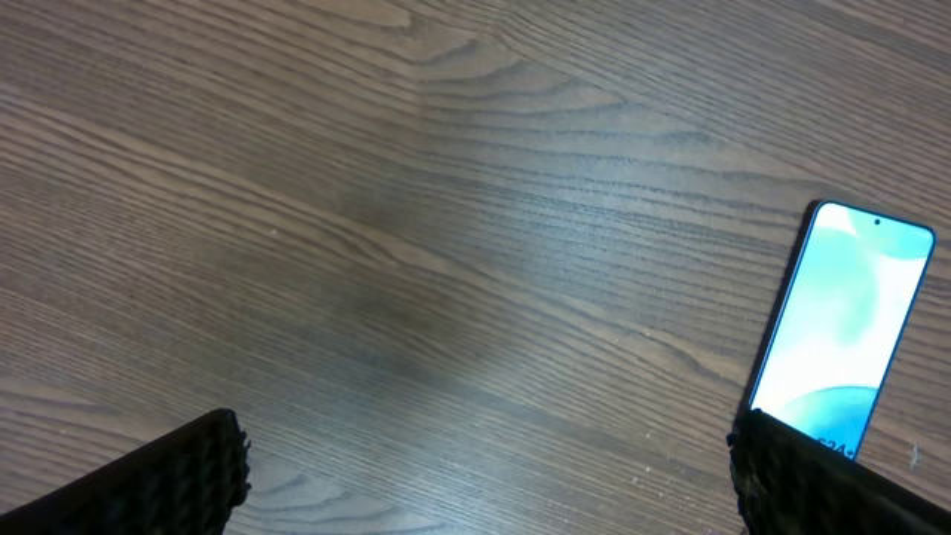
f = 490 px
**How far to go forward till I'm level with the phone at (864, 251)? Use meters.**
0.188 m.

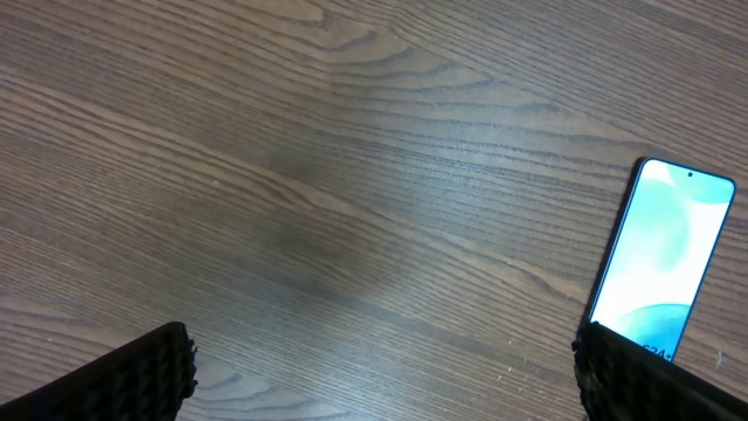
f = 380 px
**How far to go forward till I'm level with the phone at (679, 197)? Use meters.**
0.188 m.

